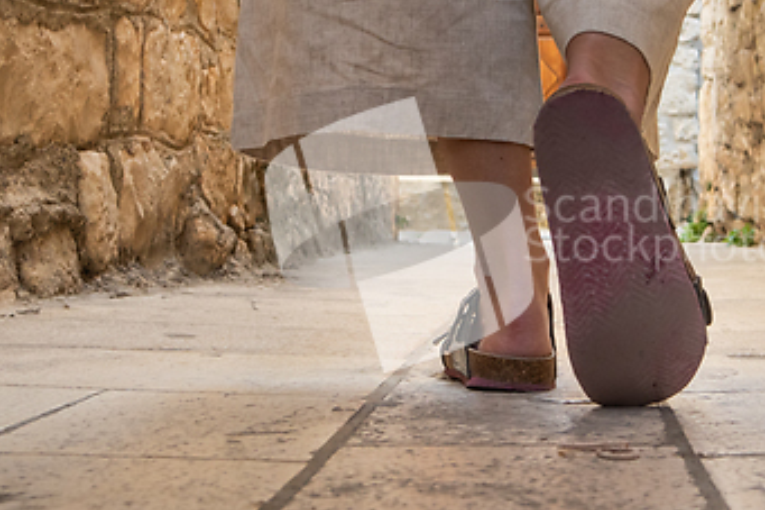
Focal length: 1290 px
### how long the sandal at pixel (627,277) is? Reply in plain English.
That's around 23.6 centimeters.

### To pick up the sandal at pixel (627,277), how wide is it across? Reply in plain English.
About 8.9 centimeters across.

